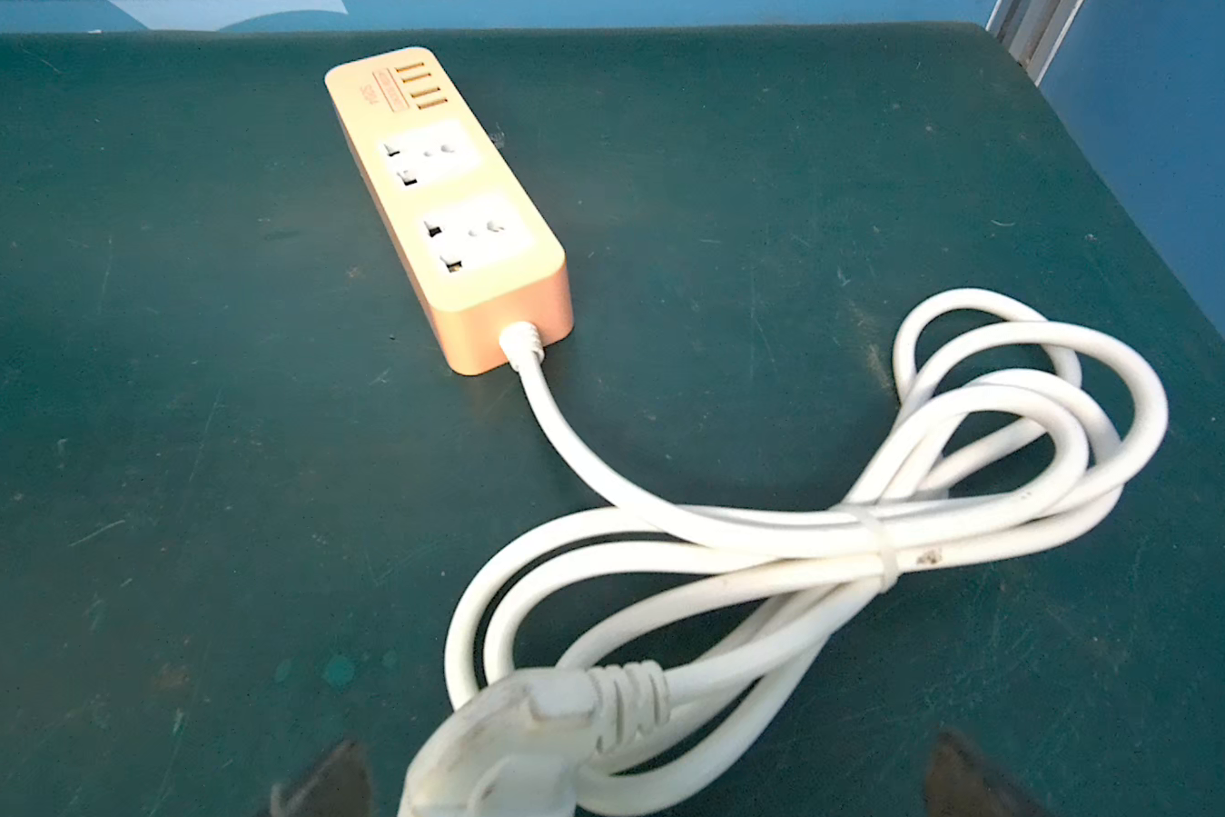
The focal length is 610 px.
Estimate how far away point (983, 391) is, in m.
0.18
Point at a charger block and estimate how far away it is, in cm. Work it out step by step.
Pixel: (479, 249)
Opposite edges: (388, 230), (511, 173)
Size in the image = √((511 - 388)² + (230 - 173)²) = 136 px
Real size ≈ 5.2 cm
Depth = focal length · real size / size in the image = 610 · 5.2 / 136 = 23.3 cm
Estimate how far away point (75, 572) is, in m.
0.18
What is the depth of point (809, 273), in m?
0.26
